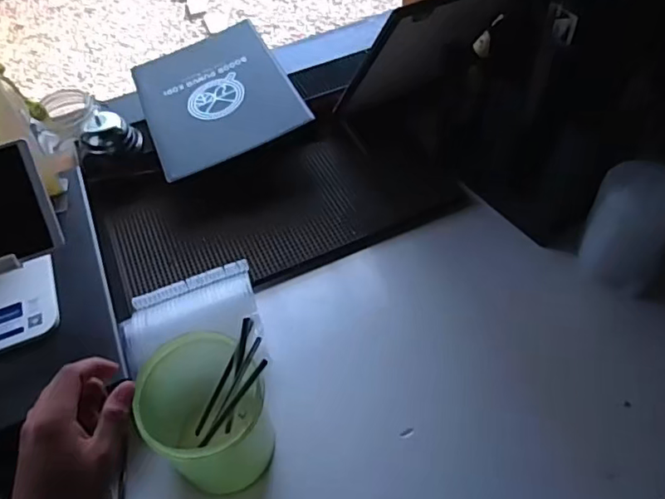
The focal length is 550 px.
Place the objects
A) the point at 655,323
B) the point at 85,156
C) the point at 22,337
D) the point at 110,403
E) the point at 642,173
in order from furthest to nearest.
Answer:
the point at 85,156, the point at 655,323, the point at 642,173, the point at 22,337, the point at 110,403

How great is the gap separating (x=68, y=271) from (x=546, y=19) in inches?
26.93

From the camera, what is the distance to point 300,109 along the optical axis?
810 millimetres

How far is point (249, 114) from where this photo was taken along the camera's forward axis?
32.86 inches

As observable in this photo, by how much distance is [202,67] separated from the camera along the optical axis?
917 millimetres

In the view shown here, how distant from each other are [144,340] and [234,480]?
0.179 m

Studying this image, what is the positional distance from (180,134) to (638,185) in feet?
2.041

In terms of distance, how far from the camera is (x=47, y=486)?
0.383 metres

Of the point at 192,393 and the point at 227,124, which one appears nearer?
the point at 192,393

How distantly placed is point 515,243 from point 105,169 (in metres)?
0.621

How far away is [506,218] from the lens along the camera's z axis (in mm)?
774

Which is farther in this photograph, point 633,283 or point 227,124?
point 227,124

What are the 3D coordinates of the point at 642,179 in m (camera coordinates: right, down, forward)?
(0.357, -0.082, 0.658)

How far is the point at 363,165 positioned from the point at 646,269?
1.346 feet

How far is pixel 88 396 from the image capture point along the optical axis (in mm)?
443

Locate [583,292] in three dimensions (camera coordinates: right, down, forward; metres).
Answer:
(0.308, 0.053, 0.703)

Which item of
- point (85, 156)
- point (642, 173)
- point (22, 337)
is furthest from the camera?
point (85, 156)

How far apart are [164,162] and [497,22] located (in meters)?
0.519

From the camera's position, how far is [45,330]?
59.8 centimetres

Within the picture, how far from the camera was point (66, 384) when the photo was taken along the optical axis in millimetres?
416

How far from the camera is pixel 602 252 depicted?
69.9cm

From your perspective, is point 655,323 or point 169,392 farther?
point 655,323

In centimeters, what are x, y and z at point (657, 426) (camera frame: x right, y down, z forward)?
(34.4, 18.8, 61.5)
